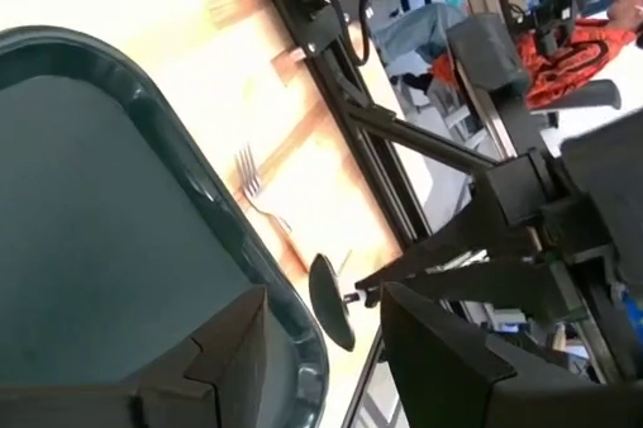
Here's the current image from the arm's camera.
**Forward distance along the approach axis, fingertips to the fork? (Unit: mm)**
Roughly 263 millimeters ahead of the tips.

**For the next grasp on the fork, shift left or shift right?**
It's left for the fork.

